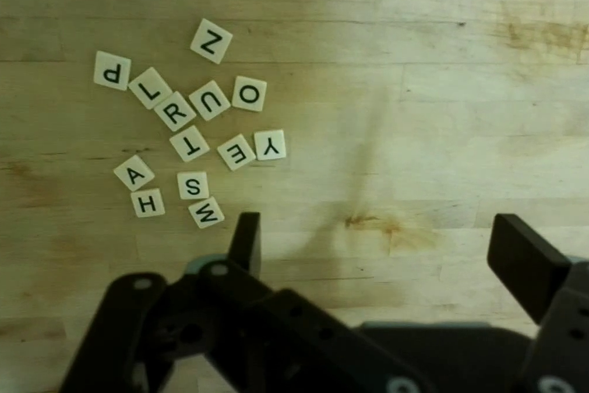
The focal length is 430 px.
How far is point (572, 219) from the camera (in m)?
0.315
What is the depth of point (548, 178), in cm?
29.9
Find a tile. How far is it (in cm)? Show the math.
Pixel: (112, 65)
Edge pixels: (94, 66), (128, 75)
Span in the image = √((128 - 94)² + (75 - 66)²) = 35 px
Physical span ≈ 2.0 cm
Depth = focal length × physical span / span in the image = 430 × 2.0 / 35 = 24.6 cm
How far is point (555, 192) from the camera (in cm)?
30.4
